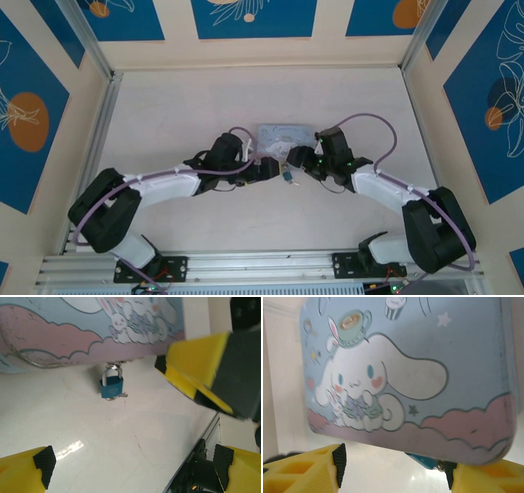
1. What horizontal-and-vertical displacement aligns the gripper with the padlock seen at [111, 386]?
Left: 0.02 m and up: 0.01 m
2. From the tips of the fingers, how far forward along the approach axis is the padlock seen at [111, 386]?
About 0.09 m
